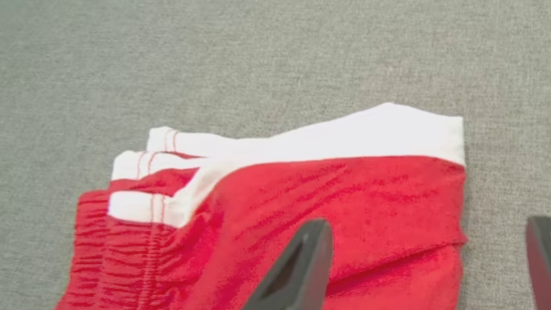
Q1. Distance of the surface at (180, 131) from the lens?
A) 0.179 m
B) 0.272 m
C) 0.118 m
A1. B)

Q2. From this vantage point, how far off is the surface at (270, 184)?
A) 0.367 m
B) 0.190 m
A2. B)

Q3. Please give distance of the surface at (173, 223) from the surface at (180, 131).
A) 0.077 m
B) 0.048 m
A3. A)

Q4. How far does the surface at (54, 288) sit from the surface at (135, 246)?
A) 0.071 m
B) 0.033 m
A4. A)

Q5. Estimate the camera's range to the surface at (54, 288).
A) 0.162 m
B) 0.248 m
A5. B)

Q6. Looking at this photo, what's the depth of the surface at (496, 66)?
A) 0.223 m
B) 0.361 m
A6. A)

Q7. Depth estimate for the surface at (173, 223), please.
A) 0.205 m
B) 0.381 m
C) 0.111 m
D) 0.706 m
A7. A)

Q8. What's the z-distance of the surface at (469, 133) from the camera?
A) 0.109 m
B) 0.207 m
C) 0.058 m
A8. B)

